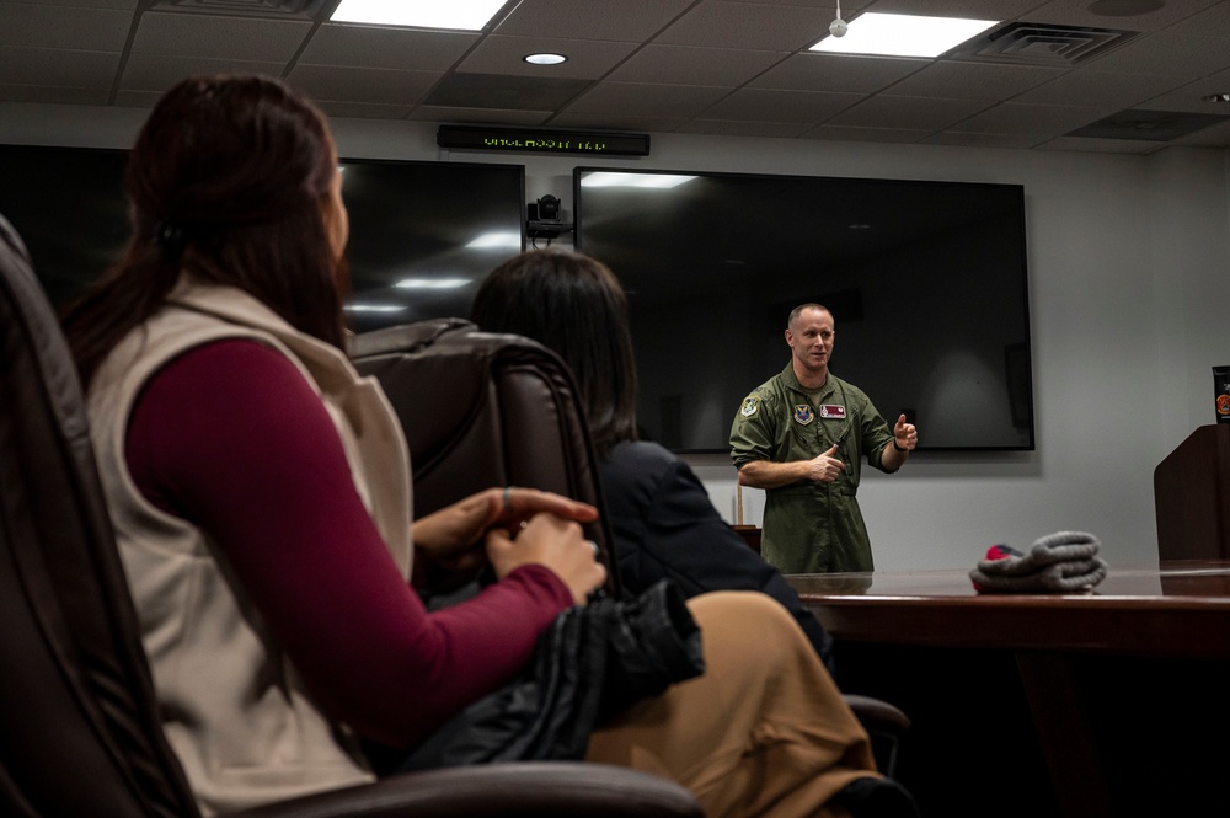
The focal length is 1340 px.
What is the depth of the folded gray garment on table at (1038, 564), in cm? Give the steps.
Edges: (969, 571), (1107, 570)
Real span: about 22.7 cm
Span in the image = sqrt((1107 - 969)^2 + (571 - 570)^2) = 138 px
Depth = focal length * real span / span in the image = 1340 * 22.7 / 138 = 220.4 cm
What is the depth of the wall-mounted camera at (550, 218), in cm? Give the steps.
Edges: (525, 229), (561, 212)
Real span: about 18.7 cm
Span in the image = sqrt((561 - 525)^2 + (229 - 212)^2) = 40 px
Depth = focal length * real span / span in the image = 1340 * 18.7 / 40 = 626.5 cm
